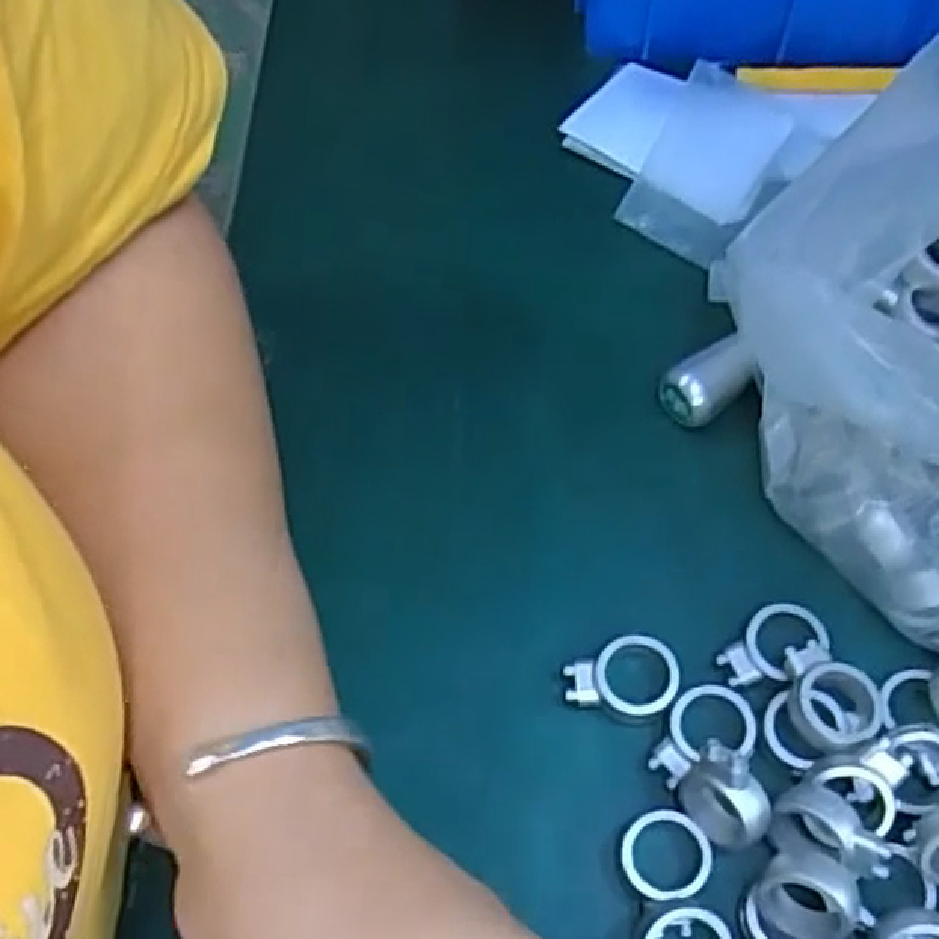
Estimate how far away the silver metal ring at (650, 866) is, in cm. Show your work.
Edges: (618, 854), (713, 854)
Real size ≈ 2.7 cm
Size in the image = 713 − 618 = 95 px
Focal length ≈ 1090 px
Depth = focal length × real size / size in the image = 1090 × 2.7 / 95 = 31.0 cm
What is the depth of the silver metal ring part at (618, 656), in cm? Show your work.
Edges: (561, 675), (681, 675)
Real size ≈ 3.6 cm
Size in the image = 681 − 561 = 120 px
Depth = focal length × real size / size in the image = 1090 × 3.6 / 120 = 32.7 cm
